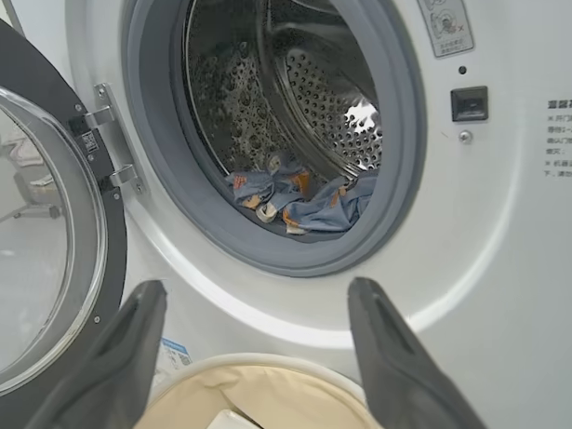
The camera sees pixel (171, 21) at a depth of 0.479 metres.
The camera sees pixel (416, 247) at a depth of 0.391 metres.
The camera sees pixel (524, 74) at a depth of 0.274 metres.
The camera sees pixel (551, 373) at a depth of 0.346 metres.
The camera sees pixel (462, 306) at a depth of 0.364 metres.
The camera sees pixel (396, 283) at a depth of 0.419 metres.
